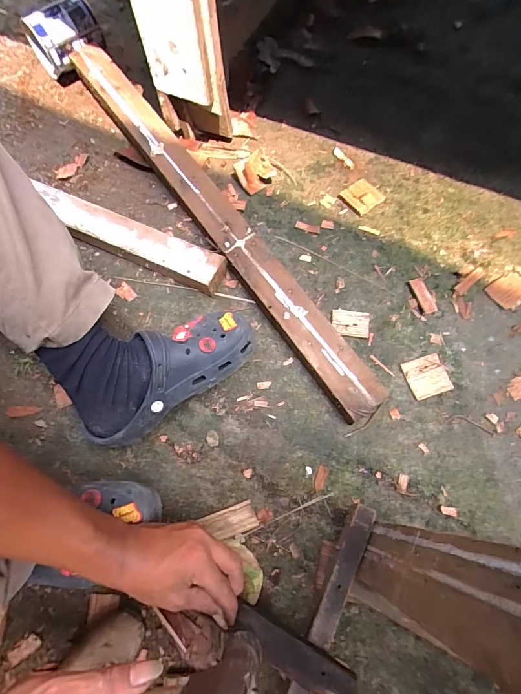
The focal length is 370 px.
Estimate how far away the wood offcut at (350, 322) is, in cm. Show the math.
Edges: (331, 323), (370, 323)
Actual span ≈ 6.1 cm
Apparent span = 370 - 331 = 39 px
Distance from the camera = focal length * actual span / apparent span = 370 * 6.1 / 39 = 57.9 cm
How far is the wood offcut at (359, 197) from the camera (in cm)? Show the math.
Edges: (350, 185), (373, 208)
Actual span ≈ 5.9 cm
Apparent span = sqrt((373 - 350)^2 + (208 - 185)^2) = 33 px
Distance from the camera = focal length * actual span / apparent span = 370 * 5.9 / 33 = 66.2 cm
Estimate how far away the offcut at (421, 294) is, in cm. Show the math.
Edges: (415, 278), (432, 314)
Actual span ≈ 6.4 cm
Apparent span = sqrt((432 - 415)^2 + (314 - 278)^2) = 40 px
Distance from the camera = focal length * actual span / apparent span = 370 * 6.4 / 40 = 59.2 cm
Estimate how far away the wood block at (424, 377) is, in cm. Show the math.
Edges: (407, 384), (446, 370)
Actual span ≈ 6.2 cm
Apparent span = sqrt((446 - 407)^2 + (384 - 370)^2) = 41 px
Distance from the camera = focal length * actual span / apparent span = 370 * 6.2 / 41 = 56.0 cm
